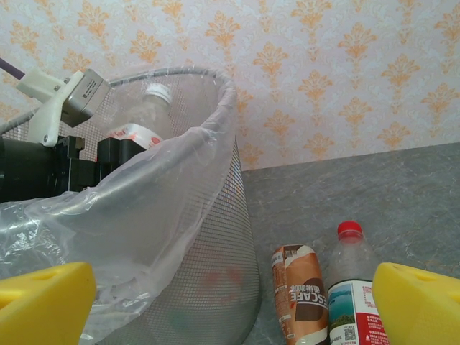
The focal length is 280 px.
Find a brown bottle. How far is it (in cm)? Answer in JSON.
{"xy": [300, 302], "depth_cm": 30.0}
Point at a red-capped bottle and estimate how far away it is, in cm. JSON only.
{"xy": [355, 323], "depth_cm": 26.8}
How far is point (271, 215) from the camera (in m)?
0.493
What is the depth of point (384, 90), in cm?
49.6
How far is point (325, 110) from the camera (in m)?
0.528
